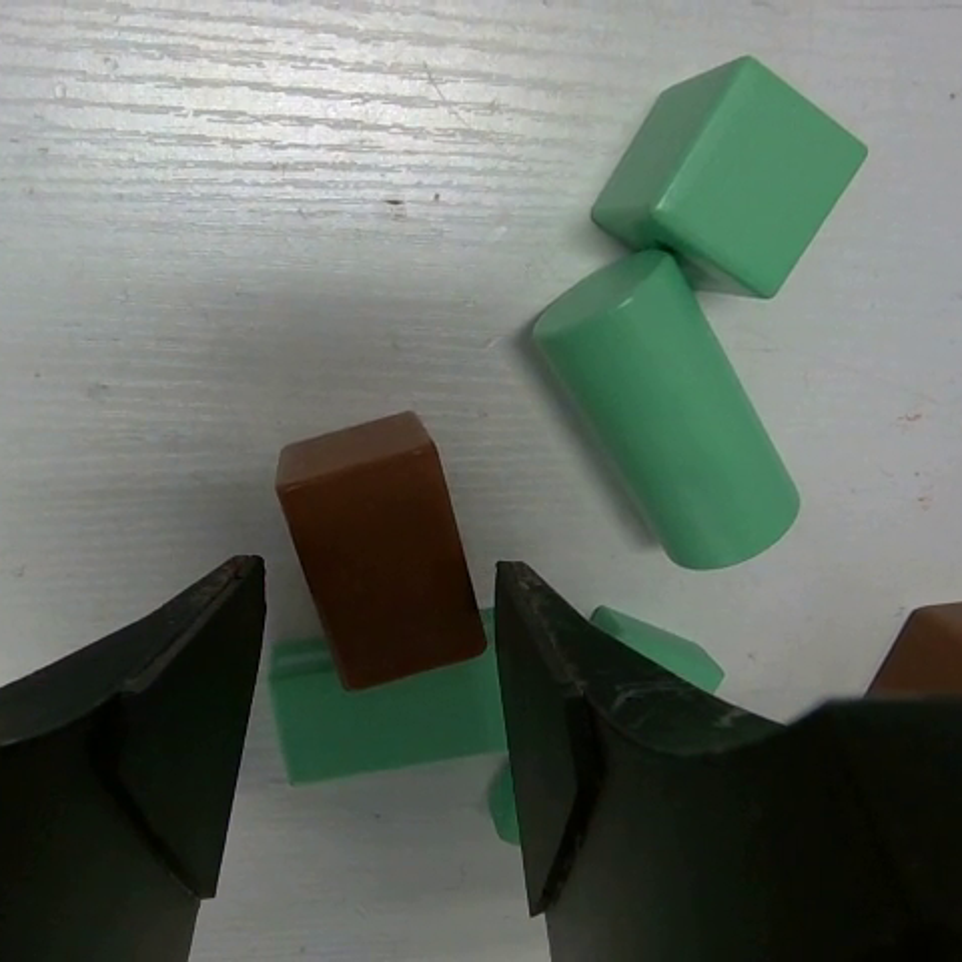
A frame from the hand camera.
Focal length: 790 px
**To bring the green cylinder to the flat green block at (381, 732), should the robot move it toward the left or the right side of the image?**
left

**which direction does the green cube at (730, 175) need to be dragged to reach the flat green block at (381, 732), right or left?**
left

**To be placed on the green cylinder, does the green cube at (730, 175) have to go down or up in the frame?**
down

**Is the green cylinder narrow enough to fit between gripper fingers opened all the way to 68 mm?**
yep

